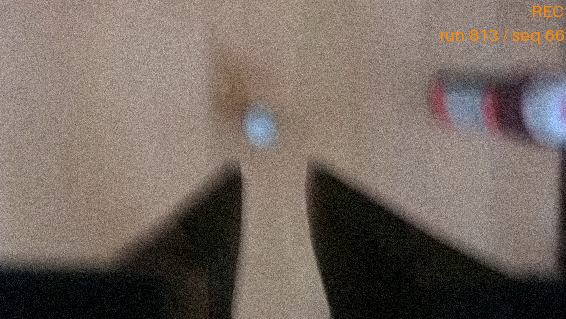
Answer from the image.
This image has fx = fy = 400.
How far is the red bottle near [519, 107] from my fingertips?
Roughly 5.6 in.
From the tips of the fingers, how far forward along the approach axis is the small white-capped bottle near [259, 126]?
Roughly 4.7 in.
